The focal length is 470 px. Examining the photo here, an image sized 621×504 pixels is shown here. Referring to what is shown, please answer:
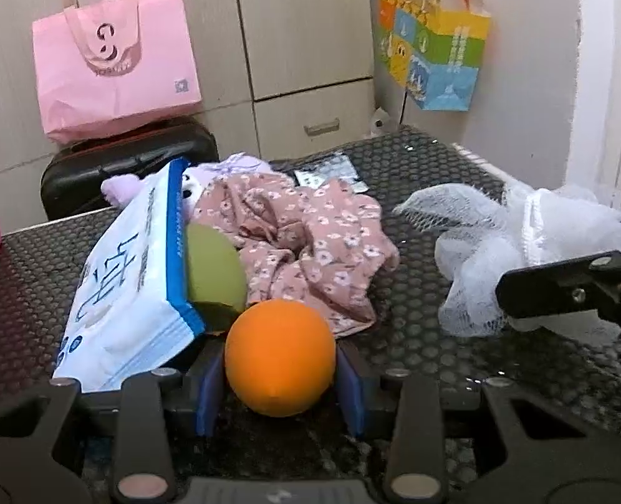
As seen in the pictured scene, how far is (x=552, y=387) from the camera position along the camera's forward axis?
0.16m

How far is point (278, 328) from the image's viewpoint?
5.42 inches

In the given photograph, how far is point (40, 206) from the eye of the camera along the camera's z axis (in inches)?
37.47

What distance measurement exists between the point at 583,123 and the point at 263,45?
2.360 feet

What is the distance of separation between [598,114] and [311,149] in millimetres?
748

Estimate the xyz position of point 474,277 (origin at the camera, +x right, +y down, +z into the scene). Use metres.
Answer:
(0.062, 0.010, 0.168)

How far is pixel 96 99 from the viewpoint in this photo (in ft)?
2.56

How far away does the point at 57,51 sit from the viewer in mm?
744

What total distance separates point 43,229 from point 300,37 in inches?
35.83

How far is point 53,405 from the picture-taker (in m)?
0.08

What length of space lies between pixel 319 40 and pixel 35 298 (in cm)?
101.0

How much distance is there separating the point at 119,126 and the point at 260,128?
384 mm

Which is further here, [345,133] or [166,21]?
[345,133]

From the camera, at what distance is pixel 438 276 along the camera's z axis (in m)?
0.23

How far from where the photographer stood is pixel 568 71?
59.8cm

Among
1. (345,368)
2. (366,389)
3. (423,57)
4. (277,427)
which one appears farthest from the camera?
(423,57)

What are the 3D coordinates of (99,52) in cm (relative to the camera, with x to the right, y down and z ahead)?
(-39.9, -38.4, 76.9)

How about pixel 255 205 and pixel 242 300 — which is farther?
pixel 255 205

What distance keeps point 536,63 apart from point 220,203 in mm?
658

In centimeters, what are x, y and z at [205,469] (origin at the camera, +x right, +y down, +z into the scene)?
(-3.5, 7.6, 14.7)

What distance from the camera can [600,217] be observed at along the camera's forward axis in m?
0.15

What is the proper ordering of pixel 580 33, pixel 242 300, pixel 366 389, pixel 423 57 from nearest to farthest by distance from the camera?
1. pixel 366 389
2. pixel 242 300
3. pixel 580 33
4. pixel 423 57

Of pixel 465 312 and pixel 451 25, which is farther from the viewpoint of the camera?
pixel 451 25
